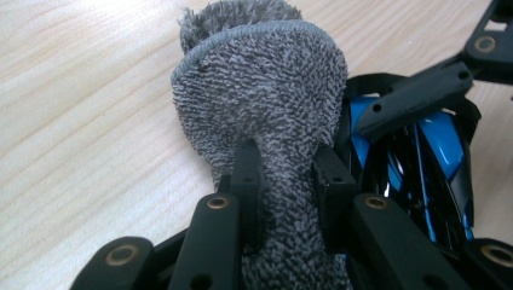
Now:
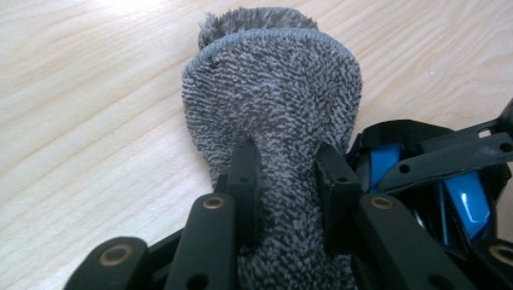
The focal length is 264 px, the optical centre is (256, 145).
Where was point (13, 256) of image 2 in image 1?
[18, 232]
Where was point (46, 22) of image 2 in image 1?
[31, 13]
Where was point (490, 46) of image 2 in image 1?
[465, 15]
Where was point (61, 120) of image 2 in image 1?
[53, 105]
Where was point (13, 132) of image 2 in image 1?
[8, 118]
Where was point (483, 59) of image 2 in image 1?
[459, 27]
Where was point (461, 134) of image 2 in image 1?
moved
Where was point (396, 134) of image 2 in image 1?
moved
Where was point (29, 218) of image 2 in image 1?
[30, 196]
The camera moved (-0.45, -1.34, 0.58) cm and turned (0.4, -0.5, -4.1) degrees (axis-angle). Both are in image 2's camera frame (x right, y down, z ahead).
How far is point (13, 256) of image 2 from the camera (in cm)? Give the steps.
In image 1: (18, 232)
Lens distortion: small
With the camera's turn undone = (18, 232) rotated by (-0.4, 0.5, 4.1) degrees = (16, 216)
Parallax in y = 216 - 256 = -40 px
Pixels from centre = 216 - 145 = 71 px
Depth = (focal length · move down - pixels from centre · move ahead) / parallax = (264 · (-1.34) - 71 · 0.58) / (-40) = (-353.76 - 41.18) / (-40) = -394.94 / (-40) = 9.9 cm
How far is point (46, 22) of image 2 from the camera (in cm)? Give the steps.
In image 1: (31, 13)
Lens distortion: small
With the camera's turn undone = (31, 13) rotated by (-0.4, 0.5, 4.1) degrees = (46, 1)
Parallax in y = 1 - 22 = -21 px
Pixels from centre = 1 - 145 = -144 px
Depth = (focal length · move down - pixels from centre · move ahead) / parallax = (264 · (-1.34) - (-144) · 0.58) / (-21) = (-353.76 - (-83.52)) / (-21) = -270.24 / (-21) = 12.9 cm
